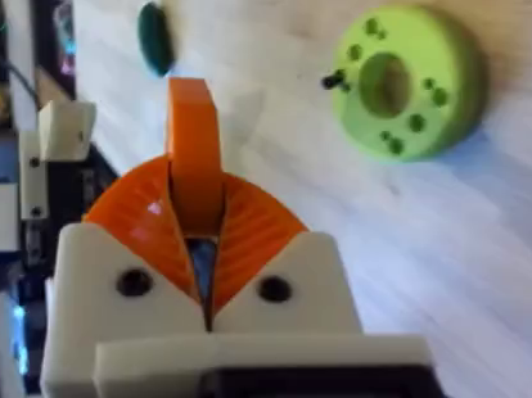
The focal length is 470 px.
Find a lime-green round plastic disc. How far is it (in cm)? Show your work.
Pixel: (406, 39)
Opposite edges: (408, 7), (408, 159)
Apparent size = 159 - 7 = 152 px
Real size: about 8.0 cm
Distance from the camera = focal length * real size / apparent size = 470 * 8.0 / 152 = 24.7 cm
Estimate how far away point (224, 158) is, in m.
0.471
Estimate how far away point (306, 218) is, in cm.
36.7
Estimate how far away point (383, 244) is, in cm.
30.1
